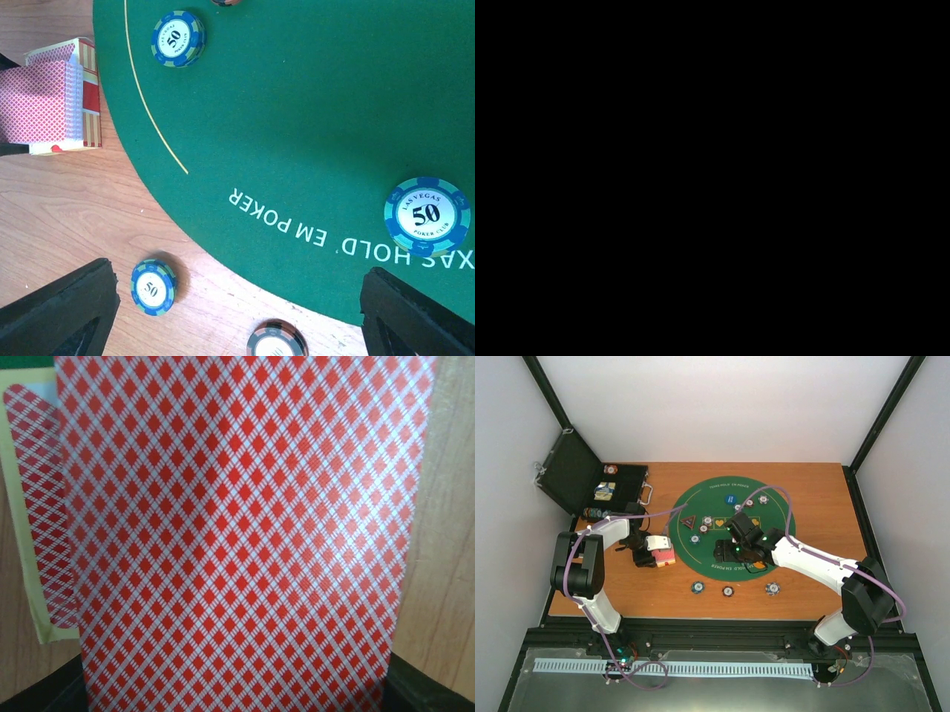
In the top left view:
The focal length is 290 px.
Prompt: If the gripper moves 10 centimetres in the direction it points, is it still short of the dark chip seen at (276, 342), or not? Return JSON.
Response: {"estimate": false}

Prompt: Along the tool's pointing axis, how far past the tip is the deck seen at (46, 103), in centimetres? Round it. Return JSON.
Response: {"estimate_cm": 16}

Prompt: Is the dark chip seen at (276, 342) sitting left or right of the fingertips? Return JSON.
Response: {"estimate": "right"}

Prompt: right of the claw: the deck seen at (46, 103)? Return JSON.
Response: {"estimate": false}

